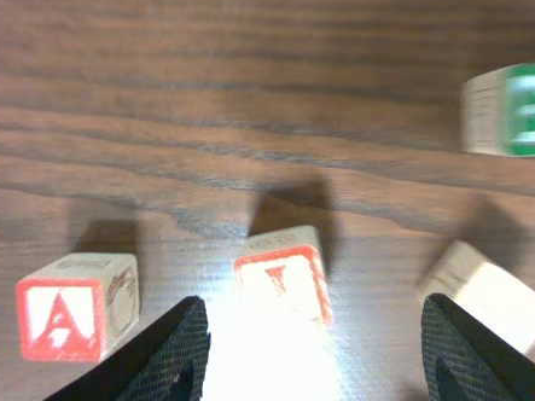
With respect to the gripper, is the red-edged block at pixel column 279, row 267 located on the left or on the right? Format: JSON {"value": "left"}
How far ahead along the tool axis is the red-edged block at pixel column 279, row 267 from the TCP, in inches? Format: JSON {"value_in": 1.6}
